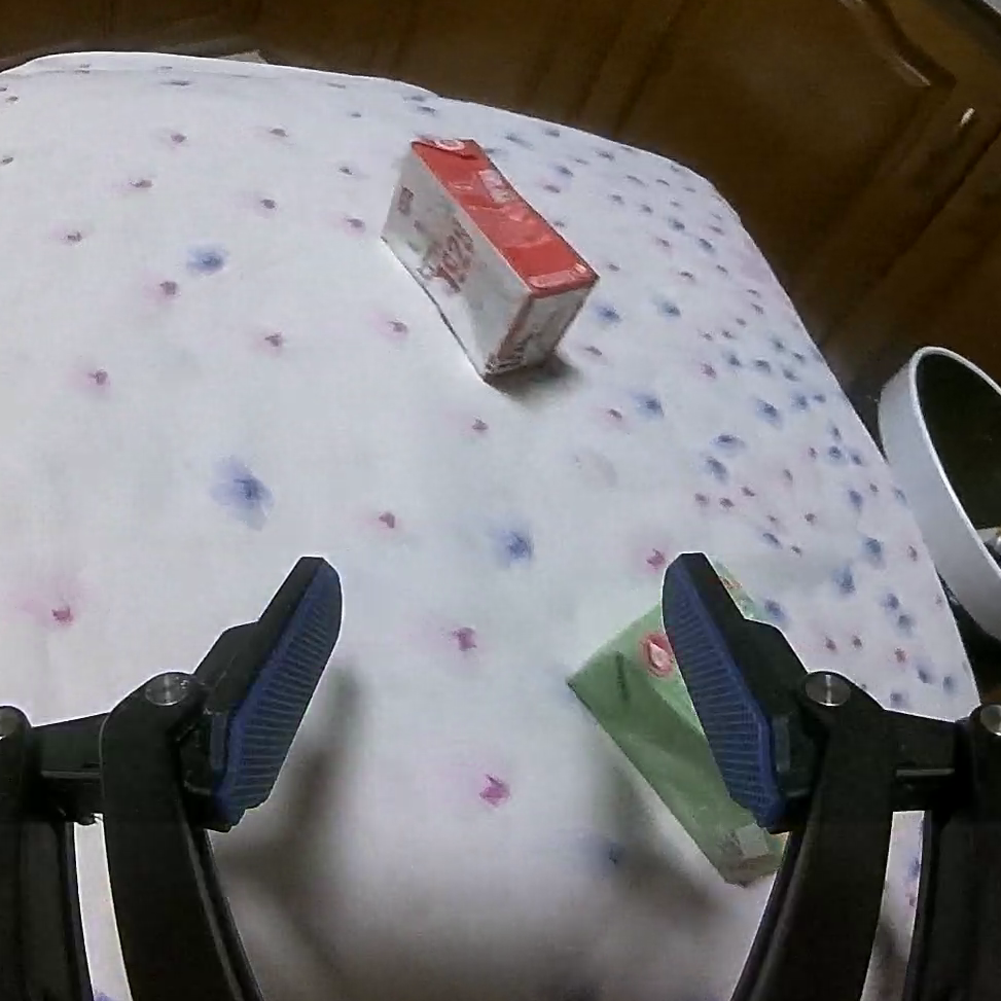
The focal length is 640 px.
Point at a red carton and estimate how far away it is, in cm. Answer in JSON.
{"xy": [506, 283], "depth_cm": 20.3}
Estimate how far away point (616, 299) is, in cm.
28.3
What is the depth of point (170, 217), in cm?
22.3
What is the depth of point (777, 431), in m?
0.265
